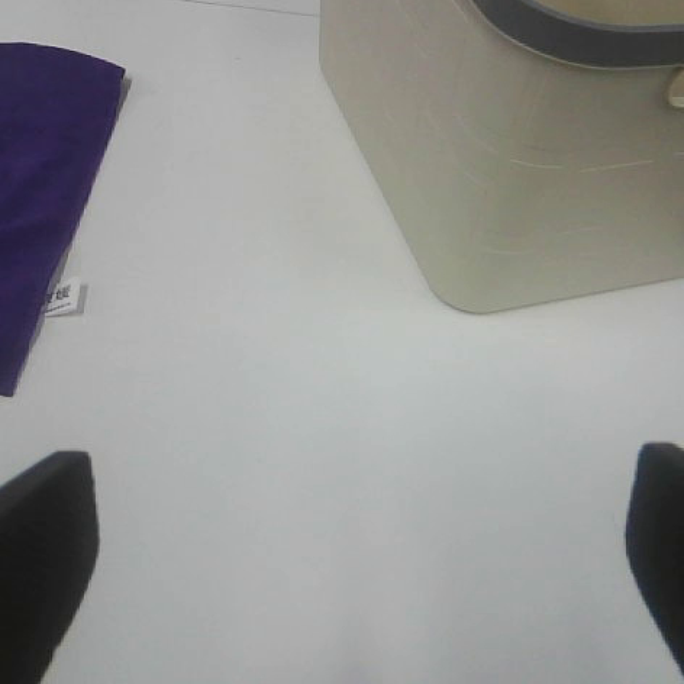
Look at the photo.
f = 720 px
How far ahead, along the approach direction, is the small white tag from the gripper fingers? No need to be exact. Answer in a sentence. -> Projected onto the approach axis, the distance from the fingertips to the small white tag comes to 31 centimetres.
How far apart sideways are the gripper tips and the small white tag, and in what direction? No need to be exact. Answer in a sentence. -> The lateral shift required before the jaws line up with the small white tag is 17 centimetres left.
